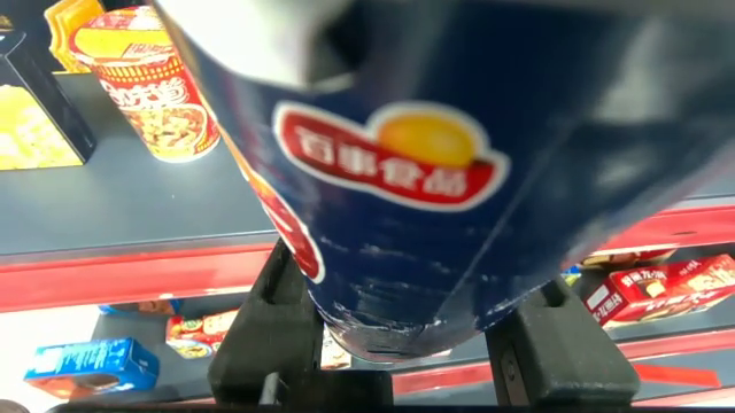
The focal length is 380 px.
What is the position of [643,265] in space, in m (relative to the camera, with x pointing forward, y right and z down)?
(0.695, 0.518, 0.102)

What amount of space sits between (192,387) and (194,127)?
471 mm

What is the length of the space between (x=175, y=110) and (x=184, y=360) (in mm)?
479

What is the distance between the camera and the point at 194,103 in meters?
0.309

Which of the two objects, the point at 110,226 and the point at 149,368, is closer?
the point at 110,226

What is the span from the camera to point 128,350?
0.557 m

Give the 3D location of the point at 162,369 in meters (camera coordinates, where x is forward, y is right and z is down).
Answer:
(0.610, -0.332, 0.260)

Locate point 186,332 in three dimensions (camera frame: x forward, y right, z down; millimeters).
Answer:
(570, -273, 185)

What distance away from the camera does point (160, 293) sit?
0.997 feet

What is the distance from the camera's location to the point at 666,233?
0.349m

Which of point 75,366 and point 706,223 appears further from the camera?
point 75,366

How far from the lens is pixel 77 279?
291 millimetres

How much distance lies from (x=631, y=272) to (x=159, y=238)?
0.714 m

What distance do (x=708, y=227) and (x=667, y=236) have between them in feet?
0.129

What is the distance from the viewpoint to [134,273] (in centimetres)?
29.6

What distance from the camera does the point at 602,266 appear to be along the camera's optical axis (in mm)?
707

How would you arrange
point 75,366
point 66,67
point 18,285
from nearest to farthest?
point 18,285 → point 66,67 → point 75,366

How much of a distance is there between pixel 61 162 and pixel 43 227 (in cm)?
6.8

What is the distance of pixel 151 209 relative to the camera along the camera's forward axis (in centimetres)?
31.5

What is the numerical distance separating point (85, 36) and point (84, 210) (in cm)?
13.7

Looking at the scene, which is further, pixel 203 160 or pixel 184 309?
pixel 184 309

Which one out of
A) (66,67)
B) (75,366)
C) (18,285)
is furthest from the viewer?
(75,366)

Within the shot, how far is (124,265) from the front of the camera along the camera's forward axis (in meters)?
0.292
